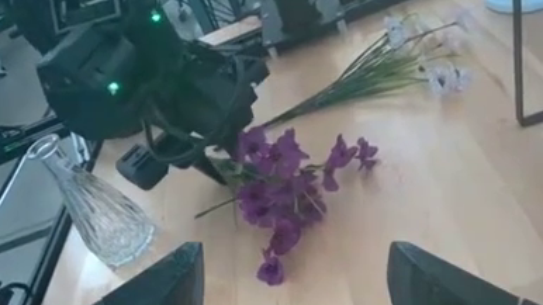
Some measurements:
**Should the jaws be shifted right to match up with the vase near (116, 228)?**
no

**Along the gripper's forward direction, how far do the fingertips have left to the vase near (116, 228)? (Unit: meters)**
0.33

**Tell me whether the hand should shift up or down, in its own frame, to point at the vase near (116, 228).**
down

